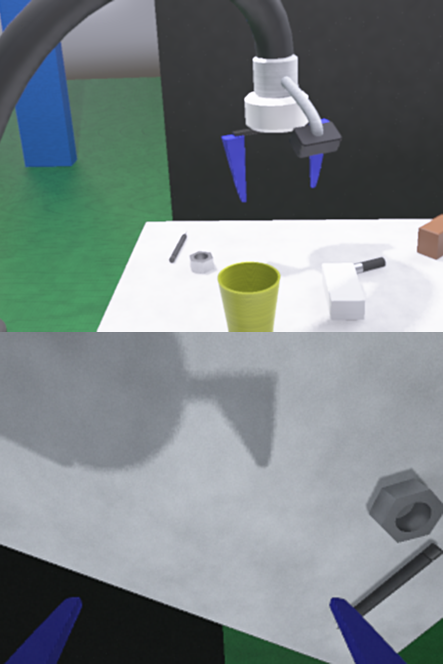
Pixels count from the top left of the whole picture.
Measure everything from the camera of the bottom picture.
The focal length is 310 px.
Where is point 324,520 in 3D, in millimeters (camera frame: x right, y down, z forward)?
(68, 16, 208)

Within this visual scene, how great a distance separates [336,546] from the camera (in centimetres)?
21.8

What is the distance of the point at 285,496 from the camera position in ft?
0.655

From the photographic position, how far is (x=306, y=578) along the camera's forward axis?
0.749ft

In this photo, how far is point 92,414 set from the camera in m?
0.173

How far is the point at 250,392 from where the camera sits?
173mm

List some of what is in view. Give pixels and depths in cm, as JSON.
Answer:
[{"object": "pen", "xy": [399, 578], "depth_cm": 22.2}, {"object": "nut", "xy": [411, 520], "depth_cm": 20.3}]

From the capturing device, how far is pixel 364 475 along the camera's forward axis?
197 mm

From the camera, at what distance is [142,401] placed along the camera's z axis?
0.172 metres

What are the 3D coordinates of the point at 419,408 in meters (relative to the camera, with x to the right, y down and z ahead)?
(0.108, -0.047, 0.182)

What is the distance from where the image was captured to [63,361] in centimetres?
16.2

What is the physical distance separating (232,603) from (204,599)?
0.074ft
